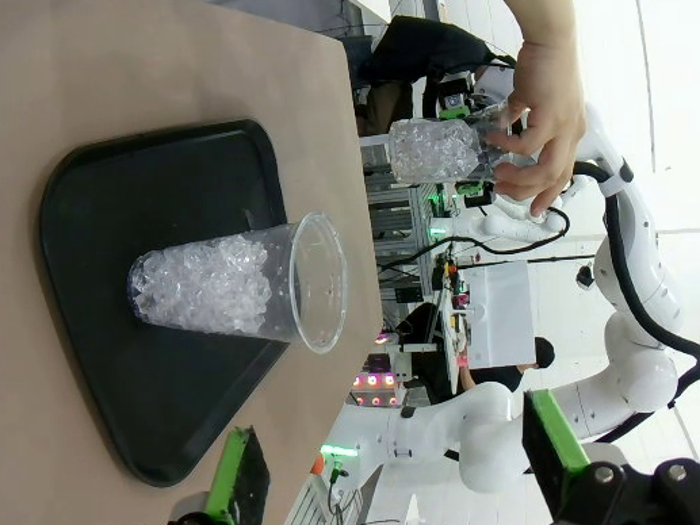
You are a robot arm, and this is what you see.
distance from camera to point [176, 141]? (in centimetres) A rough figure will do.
40 centimeters, roughly.
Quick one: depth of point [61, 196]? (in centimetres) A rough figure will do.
28 centimeters, roughly.
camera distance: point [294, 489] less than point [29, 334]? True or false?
False.
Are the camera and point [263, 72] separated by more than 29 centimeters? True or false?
True.
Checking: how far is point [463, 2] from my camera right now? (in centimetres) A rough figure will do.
I'd say 379 centimeters.
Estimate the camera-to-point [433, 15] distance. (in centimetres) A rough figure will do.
I'd say 338 centimeters.
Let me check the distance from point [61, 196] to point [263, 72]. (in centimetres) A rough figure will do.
roughly 35 centimeters
